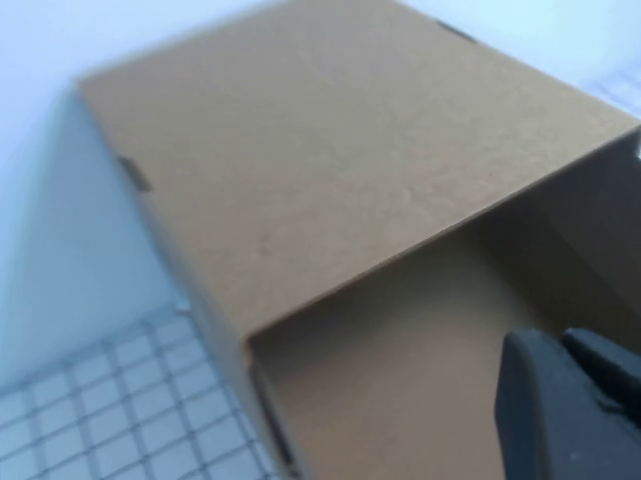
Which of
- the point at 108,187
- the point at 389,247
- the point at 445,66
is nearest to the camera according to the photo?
the point at 389,247

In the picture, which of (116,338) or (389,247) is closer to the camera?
(389,247)

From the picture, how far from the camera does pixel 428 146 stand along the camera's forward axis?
0.385 meters

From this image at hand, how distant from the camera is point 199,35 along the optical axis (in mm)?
538

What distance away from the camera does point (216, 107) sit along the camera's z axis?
1.483ft

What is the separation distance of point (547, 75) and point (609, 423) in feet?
1.267

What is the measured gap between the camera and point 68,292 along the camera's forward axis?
621 mm

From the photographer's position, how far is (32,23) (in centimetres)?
46.4

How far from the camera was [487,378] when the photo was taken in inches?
18.07

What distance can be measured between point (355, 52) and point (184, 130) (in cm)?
15.0

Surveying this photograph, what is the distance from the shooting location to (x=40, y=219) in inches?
22.09

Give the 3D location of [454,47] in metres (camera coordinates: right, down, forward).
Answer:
(0.107, -0.154, 0.466)

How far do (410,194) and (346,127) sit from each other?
0.273ft

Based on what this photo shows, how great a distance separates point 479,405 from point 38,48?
0.432 metres

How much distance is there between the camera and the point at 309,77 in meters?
0.464

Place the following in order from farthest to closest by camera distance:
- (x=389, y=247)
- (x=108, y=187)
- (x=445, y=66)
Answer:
(x=108, y=187) → (x=445, y=66) → (x=389, y=247)

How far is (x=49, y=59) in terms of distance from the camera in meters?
0.485

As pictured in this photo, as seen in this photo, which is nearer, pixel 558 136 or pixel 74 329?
pixel 558 136

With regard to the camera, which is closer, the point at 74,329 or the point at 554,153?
the point at 554,153

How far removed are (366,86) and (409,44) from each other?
0.066m

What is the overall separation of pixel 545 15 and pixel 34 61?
21.82 inches

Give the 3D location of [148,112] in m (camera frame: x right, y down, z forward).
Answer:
(-0.125, -0.103, 0.459)

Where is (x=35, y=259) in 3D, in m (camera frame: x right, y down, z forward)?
(-0.265, 0.011, 0.581)
